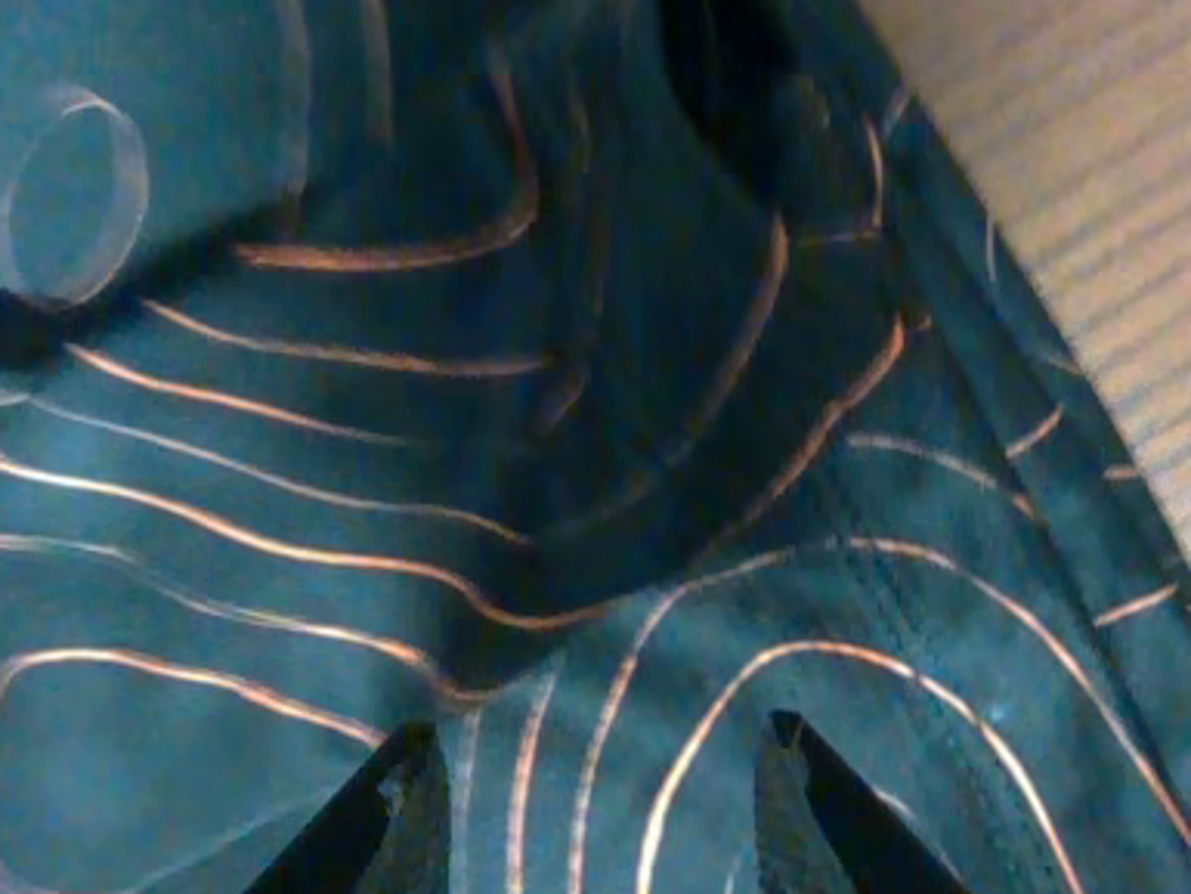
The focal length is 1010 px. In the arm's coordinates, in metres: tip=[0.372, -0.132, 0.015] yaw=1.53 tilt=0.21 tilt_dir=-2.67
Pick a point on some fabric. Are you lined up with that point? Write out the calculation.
Fabric: pixel (586, 450)
Spot straight below the gripper: (614, 674)
Error right in the picture: about -0.003 m
Error up in the picture: about 0.027 m
Picture right, in the arm's axes = (cos(yaw), sin(yaw)) = (cos(1.53), sin(1.53)) = (0.041, 0.999)
Picture up, in the arm's axes = (-sin(yaw), cos(yaw)) = (-0.999, 0.041)
Move = error right * picture right + error up * picture up = -0.003 * (0.041, 0.999) + 0.027 * (-0.999, 0.041) = (-0.027, -0.002) m
Target = tip + move = (0.372, -0.132) + (-0.027, -0.002) = (0.345, -0.134) m
Length of the move = sqrt((-0.027)^2 + (-0.002)^2) = 0.027 m
Lined up (within 0.02 m)? 0.027 >= 0.02, so no
